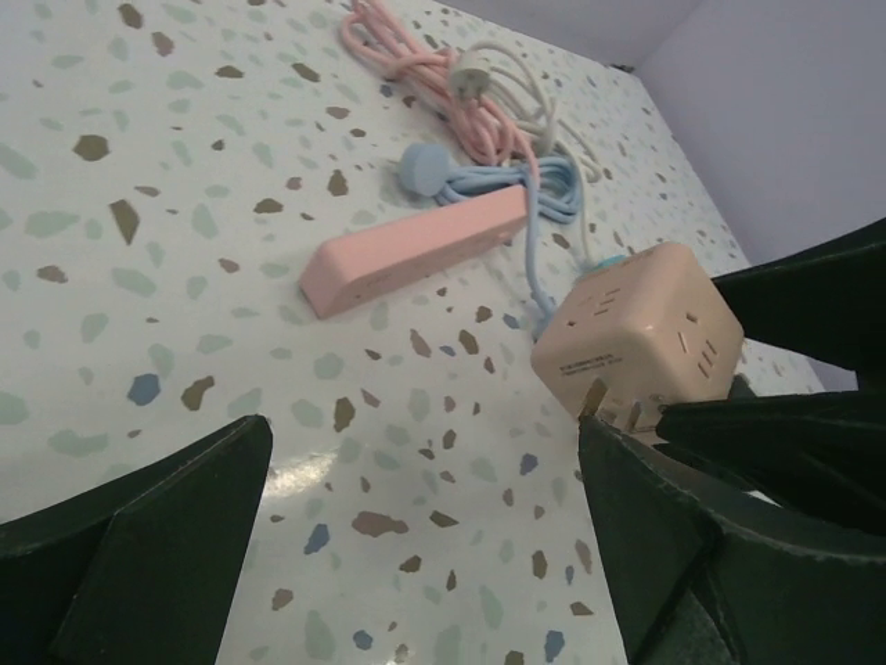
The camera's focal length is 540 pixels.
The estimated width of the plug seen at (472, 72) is 3.1 cm.
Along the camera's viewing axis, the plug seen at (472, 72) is 39.2 cm out.
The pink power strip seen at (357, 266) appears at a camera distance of 28.3 cm.
